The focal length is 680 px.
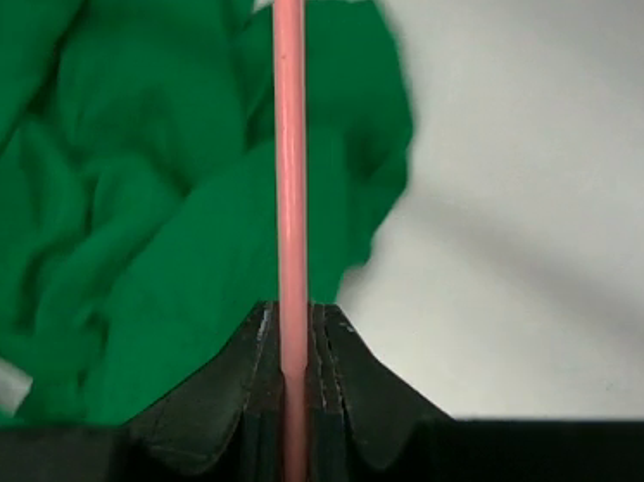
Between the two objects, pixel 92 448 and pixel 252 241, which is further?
pixel 252 241

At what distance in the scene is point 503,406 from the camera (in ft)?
1.44

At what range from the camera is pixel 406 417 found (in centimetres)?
8.2

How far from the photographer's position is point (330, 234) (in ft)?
1.33

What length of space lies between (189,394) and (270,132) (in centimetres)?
35.2

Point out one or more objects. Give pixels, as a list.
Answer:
- thin pink hanger [287, 71]

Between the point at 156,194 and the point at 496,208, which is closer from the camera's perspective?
the point at 156,194

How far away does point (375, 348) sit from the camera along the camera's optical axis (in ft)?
1.44

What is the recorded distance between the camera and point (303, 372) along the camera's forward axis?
109 millimetres

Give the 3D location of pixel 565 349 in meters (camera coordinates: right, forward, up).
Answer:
(0.158, 0.450, -0.071)

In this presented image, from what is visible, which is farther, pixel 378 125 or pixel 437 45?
pixel 437 45

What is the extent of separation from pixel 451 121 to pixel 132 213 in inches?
8.83

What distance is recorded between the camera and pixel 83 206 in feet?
1.37

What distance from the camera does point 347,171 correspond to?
0.42 metres

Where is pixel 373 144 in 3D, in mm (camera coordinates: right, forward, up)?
(33, 442, 63)

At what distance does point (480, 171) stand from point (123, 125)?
0.787 ft

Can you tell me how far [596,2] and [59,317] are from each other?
43.3cm

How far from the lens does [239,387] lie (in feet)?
0.30
